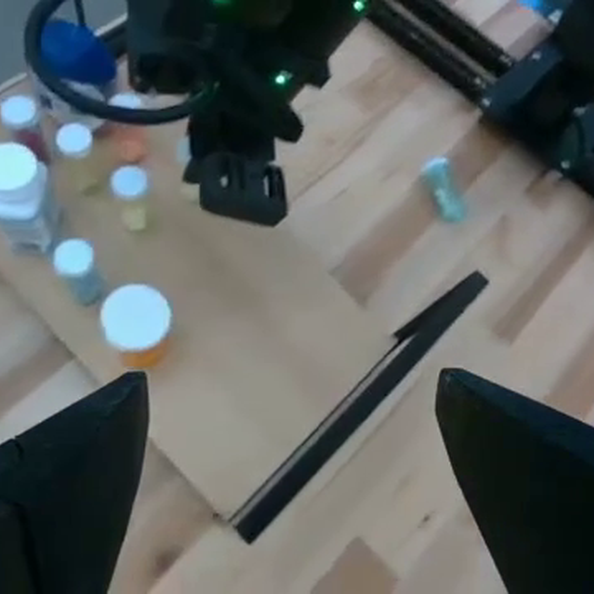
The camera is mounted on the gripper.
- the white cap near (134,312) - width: 4.5cm.
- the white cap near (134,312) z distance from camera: 35.1cm.
